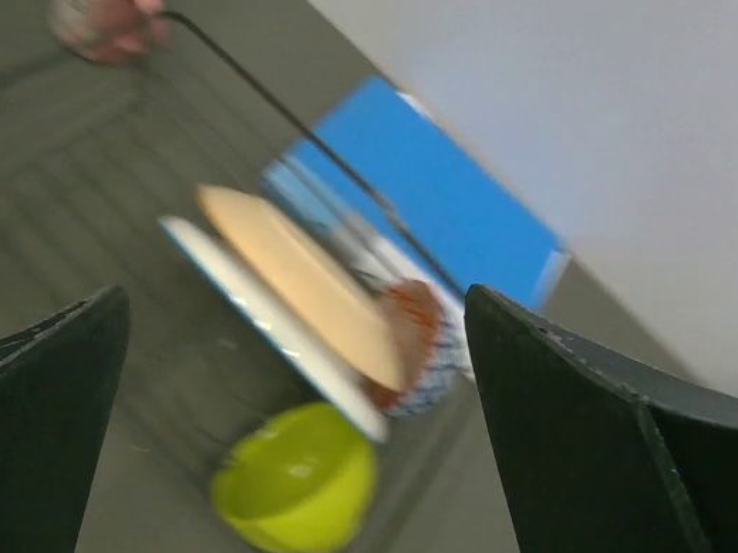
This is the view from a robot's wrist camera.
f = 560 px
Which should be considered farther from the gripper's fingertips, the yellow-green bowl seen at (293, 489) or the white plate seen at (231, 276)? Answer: the yellow-green bowl
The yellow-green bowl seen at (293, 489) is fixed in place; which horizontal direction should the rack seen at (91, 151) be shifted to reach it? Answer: right
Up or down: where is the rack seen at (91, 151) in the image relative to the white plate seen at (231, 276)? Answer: up
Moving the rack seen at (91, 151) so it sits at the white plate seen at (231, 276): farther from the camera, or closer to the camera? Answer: closer
